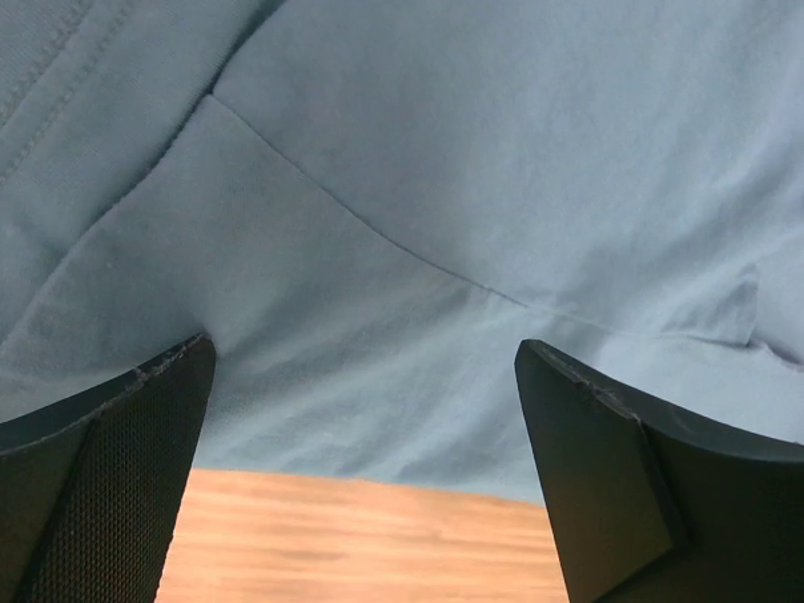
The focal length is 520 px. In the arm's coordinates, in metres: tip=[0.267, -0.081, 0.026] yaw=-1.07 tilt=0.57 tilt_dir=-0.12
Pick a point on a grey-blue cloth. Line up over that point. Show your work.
Grey-blue cloth: at (376, 176)
Spot straight below the gripper: (353, 329)
Gap right in the picture ~ 0.009 m
Gap up in the picture ~ 0.045 m
Picture right, in the arm's axes = (cos(yaw), sin(yaw)) = (cos(-1.07), sin(-1.07)) = (0.480, -0.877)
Picture up, in the arm's axes = (-sin(yaw), cos(yaw)) = (0.877, 0.480)
Move = gap right * picture right + gap up * picture up = 0.009 * (0.480, -0.877) + 0.045 * (0.877, 0.480) = (0.044, 0.014) m
Target = tip + move = (0.267, -0.081) + (0.044, 0.014) = (0.311, -0.067) m
Length of the move = sqrt(0.044**2 + 0.014**2) = 0.046 m
Lined up before the move (within 0.02 m)? 0.046 >= 0.02, so no
